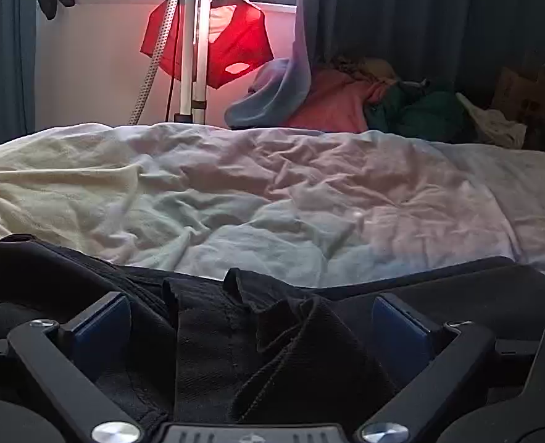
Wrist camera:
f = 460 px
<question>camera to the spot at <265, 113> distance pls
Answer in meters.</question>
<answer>1.395 meters.</answer>
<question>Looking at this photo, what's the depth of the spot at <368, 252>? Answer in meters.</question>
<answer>0.474 meters.</answer>
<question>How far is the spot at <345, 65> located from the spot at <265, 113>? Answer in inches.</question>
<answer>16.9 inches.</answer>
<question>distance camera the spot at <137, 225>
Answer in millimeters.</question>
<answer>456 millimeters.</answer>
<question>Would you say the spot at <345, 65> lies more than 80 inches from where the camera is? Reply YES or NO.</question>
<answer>NO.</answer>
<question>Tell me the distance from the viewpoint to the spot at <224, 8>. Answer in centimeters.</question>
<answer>130.9 centimeters.</answer>
